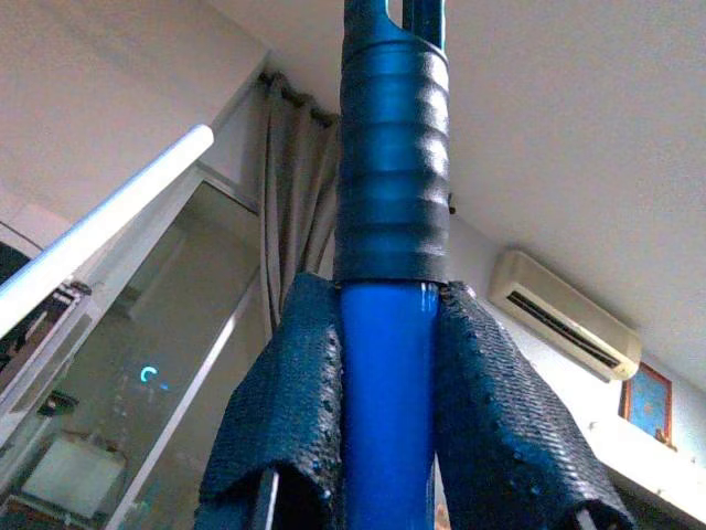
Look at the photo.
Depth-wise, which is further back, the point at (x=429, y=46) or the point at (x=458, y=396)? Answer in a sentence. Comparing how far the point at (x=429, y=46) and the point at (x=458, y=396) are from the camera, the farther is the point at (x=429, y=46).
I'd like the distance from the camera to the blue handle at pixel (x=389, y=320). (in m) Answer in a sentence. The blue handle at pixel (x=389, y=320) lies at roughly 0.082m from the camera.
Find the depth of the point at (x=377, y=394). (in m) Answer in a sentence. The distance from the camera to the point at (x=377, y=394) is 0.076m.
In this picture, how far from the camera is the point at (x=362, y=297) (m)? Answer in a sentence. From where the picture was taken, the point at (x=362, y=297) is about 0.081m away.
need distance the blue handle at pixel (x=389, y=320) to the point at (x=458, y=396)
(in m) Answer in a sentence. The distance from the blue handle at pixel (x=389, y=320) to the point at (x=458, y=396) is 0.019m.
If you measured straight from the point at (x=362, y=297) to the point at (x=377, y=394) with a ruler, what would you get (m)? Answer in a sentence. The 3D distance between the point at (x=362, y=297) and the point at (x=377, y=394) comes to 0.017m.
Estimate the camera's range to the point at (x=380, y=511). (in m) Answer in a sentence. Along the camera's viewing axis, the point at (x=380, y=511) is 0.079m out.
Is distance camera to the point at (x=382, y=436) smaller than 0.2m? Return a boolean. true
